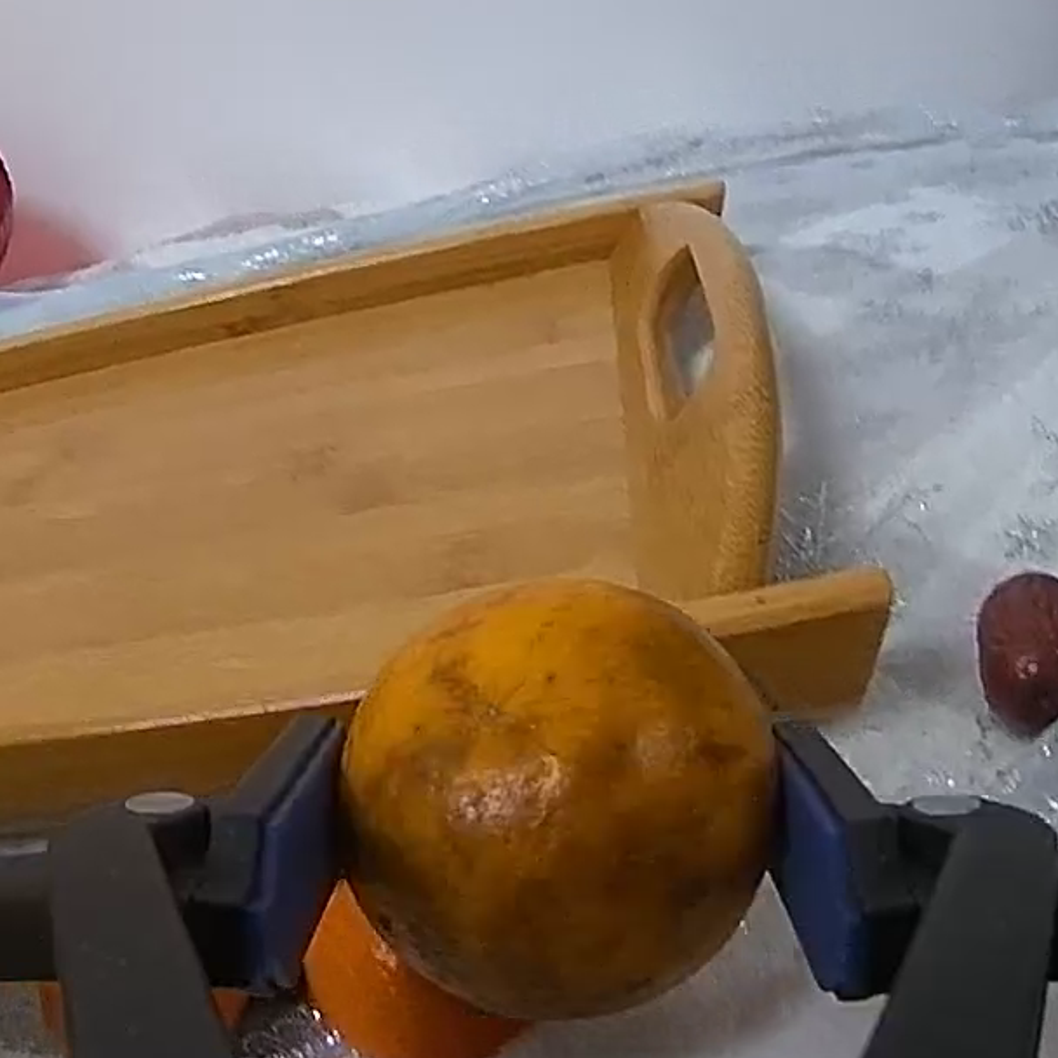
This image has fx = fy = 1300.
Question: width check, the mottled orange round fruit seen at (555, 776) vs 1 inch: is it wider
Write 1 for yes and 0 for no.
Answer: 1

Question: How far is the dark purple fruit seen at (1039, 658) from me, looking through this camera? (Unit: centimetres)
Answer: roughly 20.5 centimetres

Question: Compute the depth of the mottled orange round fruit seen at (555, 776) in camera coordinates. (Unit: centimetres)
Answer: roughly 11.8 centimetres

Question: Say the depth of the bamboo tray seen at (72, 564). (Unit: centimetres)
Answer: roughly 31.8 centimetres

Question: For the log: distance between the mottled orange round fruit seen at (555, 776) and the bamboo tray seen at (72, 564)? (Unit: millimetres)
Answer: roughly 236 millimetres

